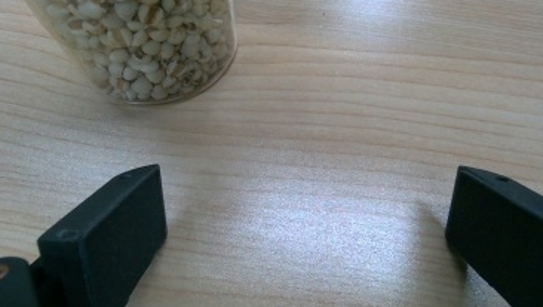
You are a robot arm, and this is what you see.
(1) Which has the larger distance to the camera, the wooden table located at (334, 132) or the spot at pixel (135, 246)?
Solution: The wooden table located at (334, 132)
(2) distance from camera to the spot at pixel (527, 89), in centimeters?
Solution: 12.6 centimetres
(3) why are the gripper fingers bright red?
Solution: They aren't red, they're black.
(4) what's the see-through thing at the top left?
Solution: a clear container of pale grains
(5) How far away does the spot at pixel (373, 152) sit from the point where this was shot, in centimeters?
Solution: 11.3 centimetres
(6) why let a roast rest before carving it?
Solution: Resting helps the meat hold on to its juices when it's cut.
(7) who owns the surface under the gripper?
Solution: can't tell from a photo
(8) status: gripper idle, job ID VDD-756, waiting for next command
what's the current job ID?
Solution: The job ID is VDD-756.
(9) From the camera's point of view, is the spot at pixel (152, 294) more than 12 centimetres away?
Solution: No
